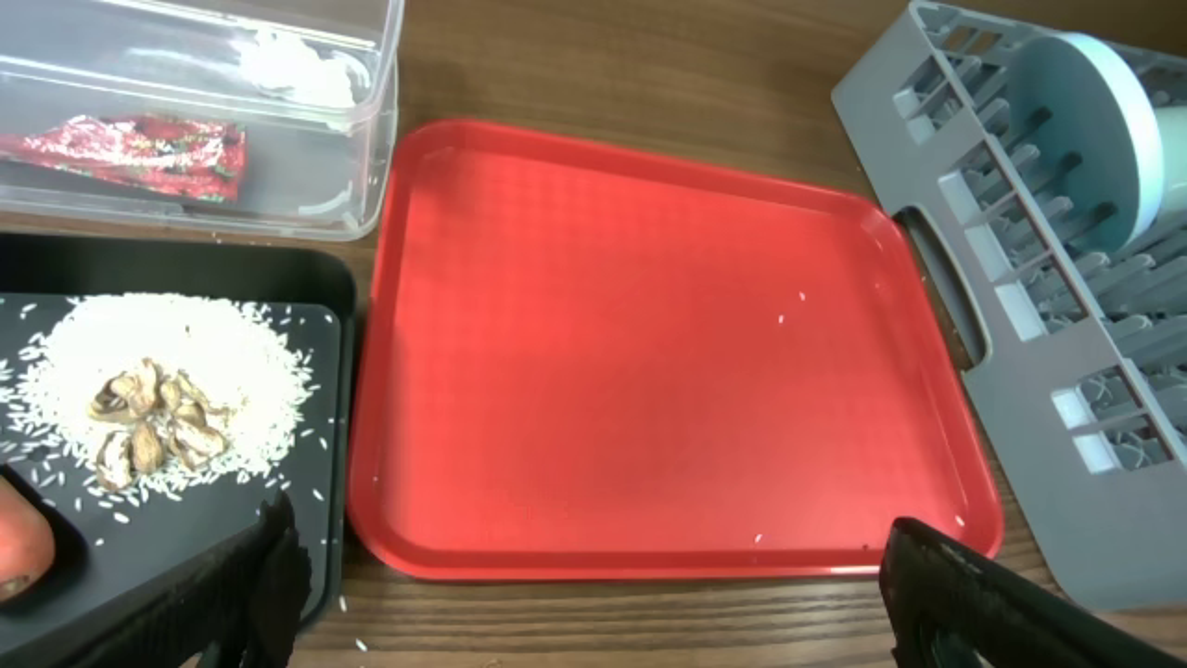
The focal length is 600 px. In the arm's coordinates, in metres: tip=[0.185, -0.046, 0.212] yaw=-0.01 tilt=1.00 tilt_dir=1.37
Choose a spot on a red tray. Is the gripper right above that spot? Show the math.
Red tray: pixel (661, 401)
Where the gripper would land: (458, 629)
Offset right in the picture: about 0.108 m
Offset up in the picture: about 0.131 m
Picture right, in the arm's axes = (cos(yaw), sin(yaw)) = (cos(-0.01), sin(-0.01)) = (1.000, -0.010)
Picture up, in the arm's axes = (-sin(yaw), cos(yaw)) = (0.010, 1.000)
Move = offset right * picture right + offset up * picture up = 0.108 * (1.000, -0.010) + 0.131 * (0.010, 1.000) = (0.109, 0.130) m
Goal = tip + move = (0.185, -0.046) + (0.109, 0.130) = (0.294, 0.084) m
Length of the move = sqrt(0.109^2 + 0.130^2) = 0.170 m
Lined up (within 0.02 m)? 0.170 >= 0.02, so no
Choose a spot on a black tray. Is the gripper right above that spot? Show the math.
Black tray: pixel (56, 268)
Where the gripper would land: (458, 629)
Offset right in the picture: about -0.214 m
Offset up in the picture: about 0.151 m
Picture right, in the arm's axes = (cos(yaw), sin(yaw)) = (cos(-0.01), sin(-0.01)) = (1.000, -0.010)
Picture up, in the arm's axes = (-sin(yaw), cos(yaw)) = (0.010, 1.000)
Move = offset right * picture right + offset up * picture up = -0.214 * (1.000, -0.010) + 0.151 * (0.010, 1.000) = (-0.212, 0.153) m
Goal = tip + move = (0.185, -0.046) + (-0.212, 0.153) = (-0.027, 0.107) m
Length of the move = sqrt((-0.212)^2 + 0.153^2) = 0.261 m
Lined up (within 0.02 m)? 0.261 >= 0.02, so no
